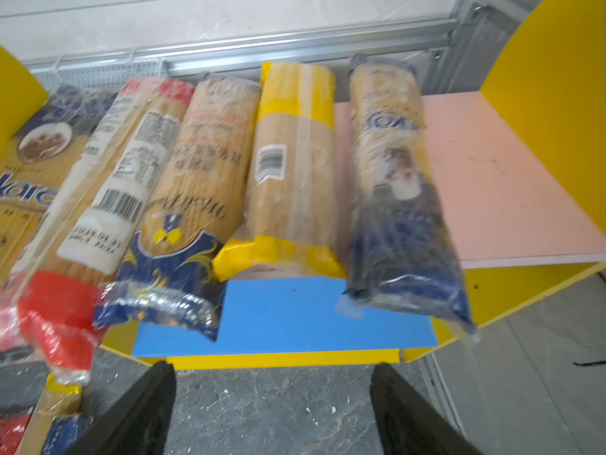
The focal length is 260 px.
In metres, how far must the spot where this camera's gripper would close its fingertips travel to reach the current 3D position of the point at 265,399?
0.47

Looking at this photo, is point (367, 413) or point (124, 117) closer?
point (124, 117)

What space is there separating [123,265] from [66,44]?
1.261 feet

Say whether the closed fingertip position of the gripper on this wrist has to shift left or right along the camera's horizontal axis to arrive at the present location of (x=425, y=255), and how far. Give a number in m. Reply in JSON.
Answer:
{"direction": "right", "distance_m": 0.081}

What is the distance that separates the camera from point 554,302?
35.0 centimetres

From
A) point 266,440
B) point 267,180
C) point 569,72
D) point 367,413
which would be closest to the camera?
point 267,180

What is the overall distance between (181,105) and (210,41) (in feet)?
0.54

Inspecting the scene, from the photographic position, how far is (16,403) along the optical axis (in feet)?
1.45

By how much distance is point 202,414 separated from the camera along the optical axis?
1.515 feet

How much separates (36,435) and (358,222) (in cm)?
64.9

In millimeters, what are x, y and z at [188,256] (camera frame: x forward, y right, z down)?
(148, -71, 17)

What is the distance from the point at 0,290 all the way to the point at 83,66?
12.66 inches

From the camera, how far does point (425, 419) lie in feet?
0.24

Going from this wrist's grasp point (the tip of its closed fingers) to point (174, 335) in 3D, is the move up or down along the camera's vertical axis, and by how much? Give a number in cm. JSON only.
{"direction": "down", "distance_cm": 11.8}

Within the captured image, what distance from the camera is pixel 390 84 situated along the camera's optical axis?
0.26 meters

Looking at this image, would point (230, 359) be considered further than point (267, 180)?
Yes

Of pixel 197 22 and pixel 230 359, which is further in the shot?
pixel 230 359

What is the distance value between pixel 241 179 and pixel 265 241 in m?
0.07

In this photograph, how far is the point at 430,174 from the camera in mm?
203

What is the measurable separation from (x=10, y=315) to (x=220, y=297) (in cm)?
11.1

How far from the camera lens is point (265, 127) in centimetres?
22.2

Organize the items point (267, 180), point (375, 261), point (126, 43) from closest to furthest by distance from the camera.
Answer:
1. point (375, 261)
2. point (267, 180)
3. point (126, 43)

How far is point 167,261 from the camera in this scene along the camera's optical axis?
14.4cm

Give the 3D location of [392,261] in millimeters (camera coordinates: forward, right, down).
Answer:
(152, 49, 18)

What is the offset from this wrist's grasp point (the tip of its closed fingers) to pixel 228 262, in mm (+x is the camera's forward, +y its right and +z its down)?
(64, -36, -30)

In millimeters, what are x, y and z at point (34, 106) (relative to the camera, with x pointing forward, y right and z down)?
(230, -276, -117)

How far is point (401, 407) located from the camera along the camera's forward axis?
80 millimetres
